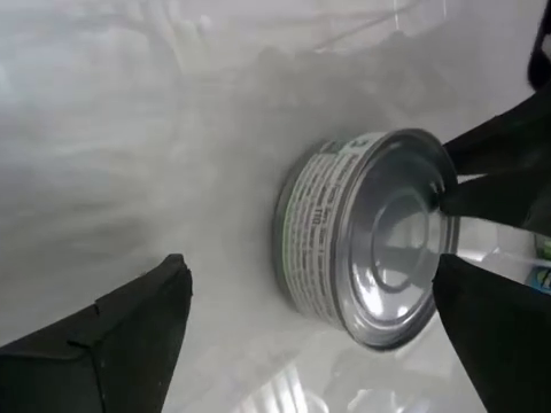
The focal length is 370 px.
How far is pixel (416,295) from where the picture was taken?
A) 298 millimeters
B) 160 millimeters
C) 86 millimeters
B

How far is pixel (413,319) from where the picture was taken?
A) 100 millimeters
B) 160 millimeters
B

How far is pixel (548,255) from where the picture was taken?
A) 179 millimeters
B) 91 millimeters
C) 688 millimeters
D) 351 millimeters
D

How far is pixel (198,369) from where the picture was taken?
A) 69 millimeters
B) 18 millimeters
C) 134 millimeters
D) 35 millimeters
C

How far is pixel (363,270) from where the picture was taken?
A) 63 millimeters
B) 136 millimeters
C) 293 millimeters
B

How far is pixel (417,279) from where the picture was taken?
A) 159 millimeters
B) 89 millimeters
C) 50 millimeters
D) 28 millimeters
A

